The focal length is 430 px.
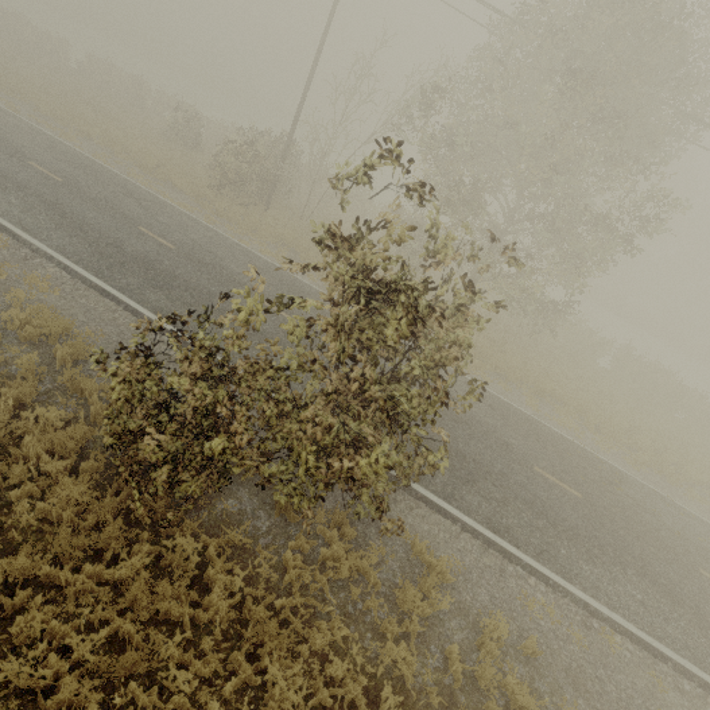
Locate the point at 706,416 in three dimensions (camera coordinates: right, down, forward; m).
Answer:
(18.65, 3.34, 23.20)

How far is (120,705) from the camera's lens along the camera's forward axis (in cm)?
494

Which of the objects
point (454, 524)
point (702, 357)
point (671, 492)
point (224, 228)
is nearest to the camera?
point (454, 524)

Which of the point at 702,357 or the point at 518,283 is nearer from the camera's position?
the point at 518,283

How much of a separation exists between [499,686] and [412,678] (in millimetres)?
1690

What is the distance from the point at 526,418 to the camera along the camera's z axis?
1533 cm

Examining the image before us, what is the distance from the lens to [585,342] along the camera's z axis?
2544 centimetres

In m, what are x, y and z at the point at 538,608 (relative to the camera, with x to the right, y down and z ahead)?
(3.72, 5.17, 8.66)

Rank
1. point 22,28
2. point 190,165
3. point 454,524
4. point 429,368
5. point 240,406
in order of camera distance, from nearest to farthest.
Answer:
point 240,406 < point 429,368 < point 454,524 < point 190,165 < point 22,28

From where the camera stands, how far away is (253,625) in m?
6.24

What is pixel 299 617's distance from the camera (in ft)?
21.9

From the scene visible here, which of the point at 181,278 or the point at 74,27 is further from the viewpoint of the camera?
the point at 74,27

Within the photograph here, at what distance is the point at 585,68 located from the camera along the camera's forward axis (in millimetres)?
14053

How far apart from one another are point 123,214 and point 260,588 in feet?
45.0

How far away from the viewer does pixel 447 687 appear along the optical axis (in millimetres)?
6632

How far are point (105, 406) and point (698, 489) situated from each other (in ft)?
68.0

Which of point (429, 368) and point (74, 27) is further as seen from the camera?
point (74, 27)

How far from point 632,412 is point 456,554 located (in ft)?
50.7

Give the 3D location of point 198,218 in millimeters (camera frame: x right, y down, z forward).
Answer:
(-6566, -5660, 18156)

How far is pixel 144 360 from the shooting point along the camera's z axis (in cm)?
505

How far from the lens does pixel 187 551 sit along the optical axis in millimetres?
6464
